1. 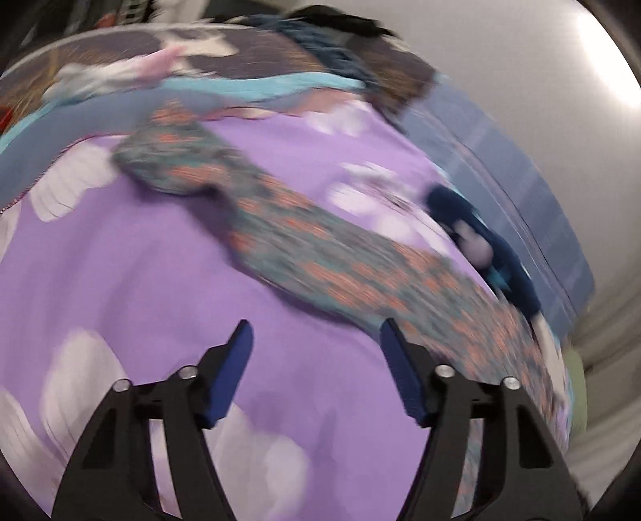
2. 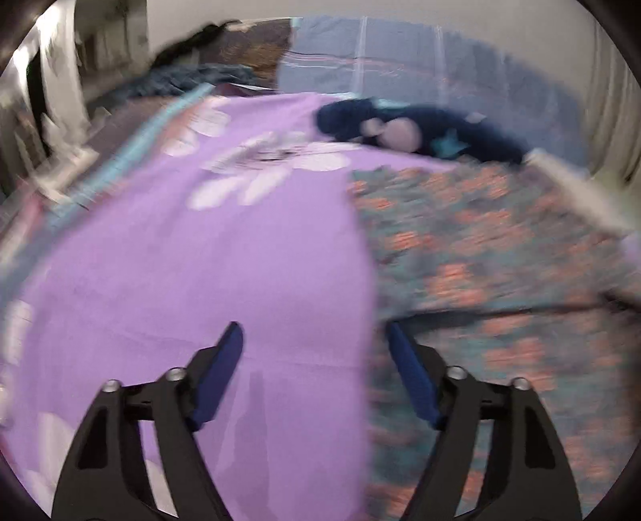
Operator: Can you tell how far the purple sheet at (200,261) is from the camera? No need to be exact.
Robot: ~190 millimetres.
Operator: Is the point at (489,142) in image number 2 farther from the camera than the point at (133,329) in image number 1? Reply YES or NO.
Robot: YES.
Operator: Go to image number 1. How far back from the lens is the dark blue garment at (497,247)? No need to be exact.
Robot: ~390 millimetres.
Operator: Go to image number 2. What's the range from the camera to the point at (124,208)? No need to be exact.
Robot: ~249 millimetres.
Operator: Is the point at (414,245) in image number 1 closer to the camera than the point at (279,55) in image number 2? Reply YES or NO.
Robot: YES.
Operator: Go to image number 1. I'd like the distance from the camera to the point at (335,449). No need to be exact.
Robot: ~114 millimetres.
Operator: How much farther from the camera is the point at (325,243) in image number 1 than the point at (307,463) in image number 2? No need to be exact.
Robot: 121 millimetres.
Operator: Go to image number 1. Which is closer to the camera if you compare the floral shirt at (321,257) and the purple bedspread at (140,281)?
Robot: The purple bedspread.
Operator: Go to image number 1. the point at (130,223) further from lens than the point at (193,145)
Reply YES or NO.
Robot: NO.
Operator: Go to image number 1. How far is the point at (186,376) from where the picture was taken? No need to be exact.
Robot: ~66 millimetres.
